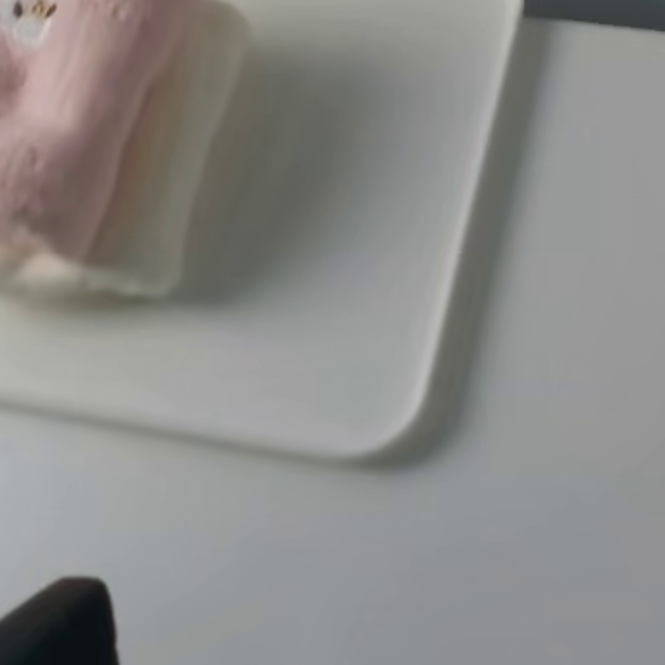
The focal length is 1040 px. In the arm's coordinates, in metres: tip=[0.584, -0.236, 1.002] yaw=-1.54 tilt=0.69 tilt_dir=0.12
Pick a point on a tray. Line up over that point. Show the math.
Tray: pixel (455, 233)
Spot straight below the gripper: (559, 645)
Gap right in the picture ≈ -0.041 m
Gap up in the picture ≈ 0.175 m
Picture right, in the arm's axes = (cos(yaw), sin(yaw)) = (cos(-1.54), sin(-1.54)) = (0.031, -1.000)
Picture up, in the arm's axes = (-sin(yaw), cos(yaw)) = (1.000, 0.031)
Move = gap right · picture right + gap up · picture up = -0.041 · (0.031, -1.000) + 0.175 · (1.000, 0.031) = (0.174, 0.046) m
Target = tip + move = (0.584, -0.236) + (0.174, 0.046) = (0.758, -0.190) m
Length of the move = √(0.174² + 0.046²) = 0.180 m
Lined up before the move (within 0.02 m)? 0.180 ≥ 0.02, so no
